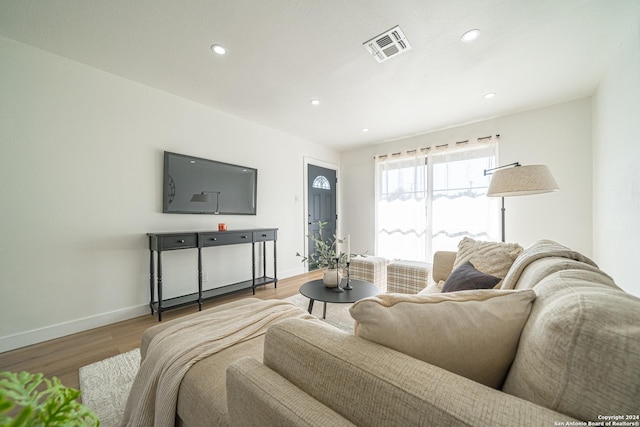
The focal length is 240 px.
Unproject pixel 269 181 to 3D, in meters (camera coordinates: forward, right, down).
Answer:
(3.98, -0.83, -0.53)

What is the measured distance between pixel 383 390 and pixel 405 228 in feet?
13.5

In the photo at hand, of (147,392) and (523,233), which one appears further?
(523,233)

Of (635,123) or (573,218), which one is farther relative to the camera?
(573,218)

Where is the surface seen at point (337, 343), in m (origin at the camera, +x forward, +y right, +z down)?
(0.66, 0.05, 0.36)

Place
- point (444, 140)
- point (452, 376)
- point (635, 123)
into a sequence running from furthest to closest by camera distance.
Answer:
point (444, 140), point (635, 123), point (452, 376)

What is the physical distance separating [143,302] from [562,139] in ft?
17.8

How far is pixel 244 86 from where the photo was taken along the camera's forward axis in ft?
8.77

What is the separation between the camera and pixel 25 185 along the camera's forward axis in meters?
2.05

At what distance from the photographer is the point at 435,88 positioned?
8.98 feet

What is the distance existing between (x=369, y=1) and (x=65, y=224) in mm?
3148

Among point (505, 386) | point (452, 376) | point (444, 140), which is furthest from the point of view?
point (444, 140)

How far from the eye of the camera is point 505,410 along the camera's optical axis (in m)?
0.44

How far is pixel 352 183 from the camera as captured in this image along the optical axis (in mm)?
5191

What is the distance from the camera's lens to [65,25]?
1843mm

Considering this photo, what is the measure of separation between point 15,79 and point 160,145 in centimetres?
110

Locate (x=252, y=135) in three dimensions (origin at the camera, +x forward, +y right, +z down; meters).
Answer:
(3.71, -1.04, -1.20)

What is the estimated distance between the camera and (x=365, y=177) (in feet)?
16.4

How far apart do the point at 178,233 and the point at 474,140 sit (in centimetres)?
423

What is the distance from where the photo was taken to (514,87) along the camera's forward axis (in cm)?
273

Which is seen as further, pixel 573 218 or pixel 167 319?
pixel 573 218

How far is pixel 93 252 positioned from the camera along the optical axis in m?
2.37

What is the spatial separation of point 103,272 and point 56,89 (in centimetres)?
174
